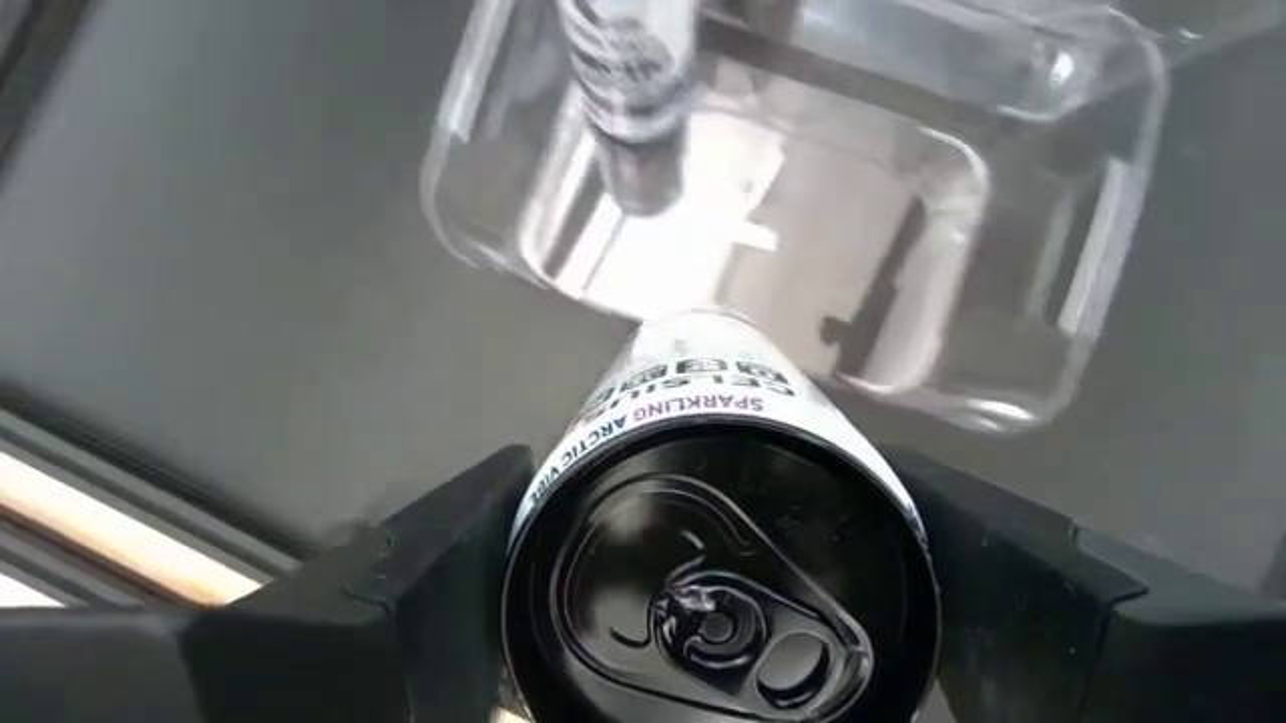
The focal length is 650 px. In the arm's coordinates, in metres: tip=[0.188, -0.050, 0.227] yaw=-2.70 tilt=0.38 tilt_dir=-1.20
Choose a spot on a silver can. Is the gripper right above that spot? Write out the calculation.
Silver can: at (718, 569)
Where the gripper would land: (709, 481)
Error right in the image ≈ -0.002 m
Error up in the image ≈ -0.008 m
Image right, in the arm's axes = (cos(yaw), sin(yaw)) = (cos(-2.70), sin(-2.70)) = (-0.904, -0.427)
Image up, in the arm's axes = (-sin(yaw), cos(yaw)) = (0.427, -0.904)
Move = error right × image right + error up × image up = -0.002 × (-0.904, -0.427) + (-0.008) × (0.427, -0.904) = (-0.002, 0.008) m
New position = tip + move = (0.188, -0.050) + (-0.002, 0.008) = (0.186, -0.042) m
Distance to move = √((-0.002)² + 0.008²) = 0.008 m
Lined up (within 0.02 m)? 0.008 < 0.02, so yes
